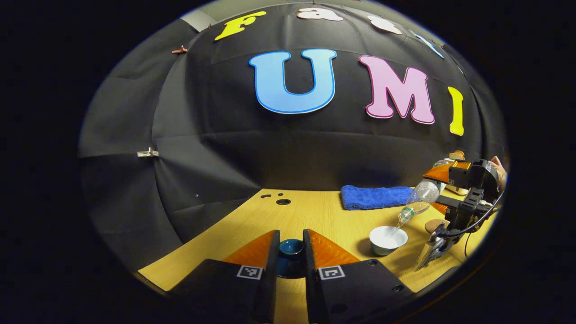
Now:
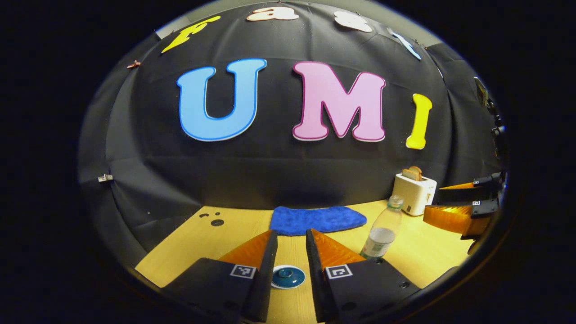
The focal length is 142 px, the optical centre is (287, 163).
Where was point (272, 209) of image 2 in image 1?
[338, 189]
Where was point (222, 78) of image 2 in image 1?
[297, 61]
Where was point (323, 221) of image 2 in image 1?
[391, 196]
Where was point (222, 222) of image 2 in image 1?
[289, 201]
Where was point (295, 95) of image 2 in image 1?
[364, 80]
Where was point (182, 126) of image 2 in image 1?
[259, 100]
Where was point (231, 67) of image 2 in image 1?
[306, 54]
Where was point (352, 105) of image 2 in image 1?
[408, 92]
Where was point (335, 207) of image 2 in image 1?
[396, 187]
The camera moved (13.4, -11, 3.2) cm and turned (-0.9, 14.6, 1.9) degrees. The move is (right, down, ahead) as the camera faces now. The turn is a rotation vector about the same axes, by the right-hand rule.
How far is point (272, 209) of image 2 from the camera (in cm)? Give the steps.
Match in image 1: (338, 189)
Lens distortion: too large to triangulate
Depth by eye: about 56.3 cm
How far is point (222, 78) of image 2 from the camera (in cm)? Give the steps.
Match in image 1: (297, 61)
Lens distortion: too large to triangulate
Depth by eye: about 33.9 cm
